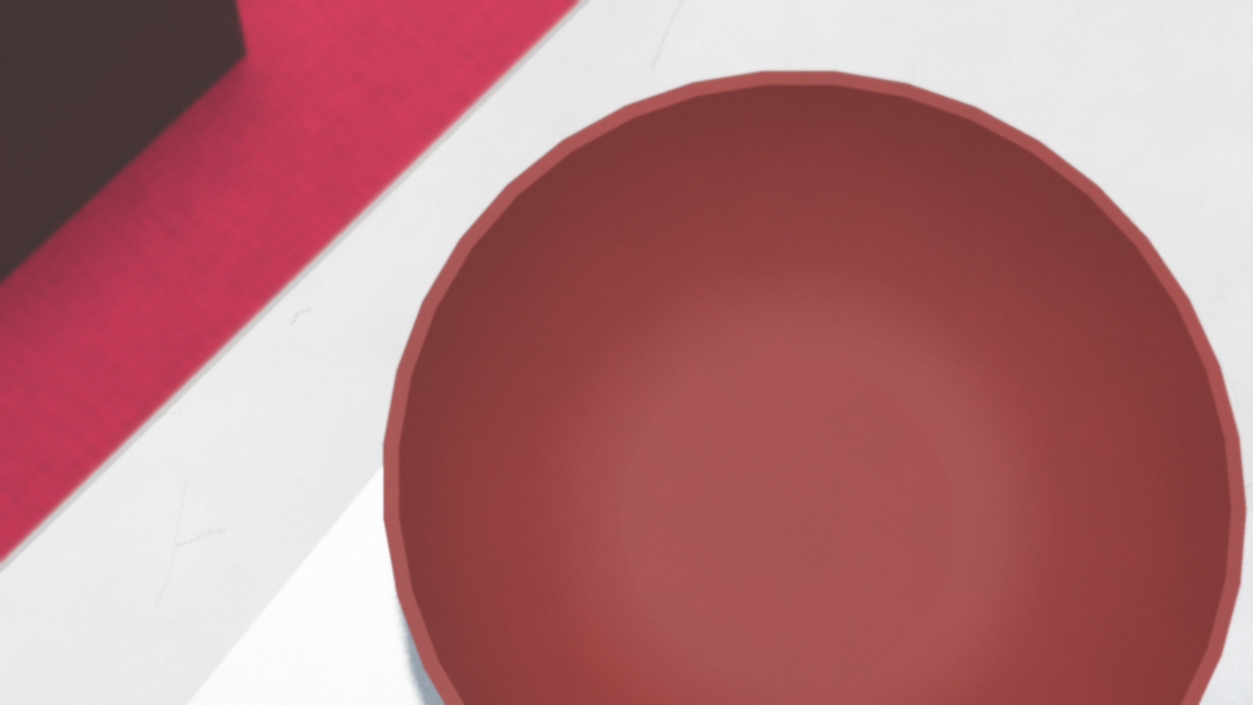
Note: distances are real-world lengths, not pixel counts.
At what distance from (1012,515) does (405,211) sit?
14.1cm

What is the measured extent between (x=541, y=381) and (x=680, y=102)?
63 millimetres

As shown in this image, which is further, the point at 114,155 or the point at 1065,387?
the point at 114,155

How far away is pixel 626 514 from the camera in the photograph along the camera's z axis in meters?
0.481

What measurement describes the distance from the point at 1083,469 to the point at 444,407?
130 millimetres

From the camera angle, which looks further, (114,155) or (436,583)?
(114,155)

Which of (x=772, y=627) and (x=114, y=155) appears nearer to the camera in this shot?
(x=772, y=627)

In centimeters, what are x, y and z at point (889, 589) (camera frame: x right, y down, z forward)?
(5.3, 4.8, 48.1)

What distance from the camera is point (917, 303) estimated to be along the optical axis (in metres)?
0.491

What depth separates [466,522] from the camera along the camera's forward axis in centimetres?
45.9

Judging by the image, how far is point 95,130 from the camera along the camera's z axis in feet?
3.963

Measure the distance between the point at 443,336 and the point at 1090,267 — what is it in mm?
129

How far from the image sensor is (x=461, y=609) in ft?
1.472

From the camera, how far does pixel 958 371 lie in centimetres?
49.2

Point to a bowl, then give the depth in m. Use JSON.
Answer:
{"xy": [811, 421], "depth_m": 0.489}

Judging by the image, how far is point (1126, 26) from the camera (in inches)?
20.58

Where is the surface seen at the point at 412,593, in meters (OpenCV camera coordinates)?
(-0.039, 0.044, 0.433)

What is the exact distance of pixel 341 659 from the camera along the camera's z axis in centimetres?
47.3
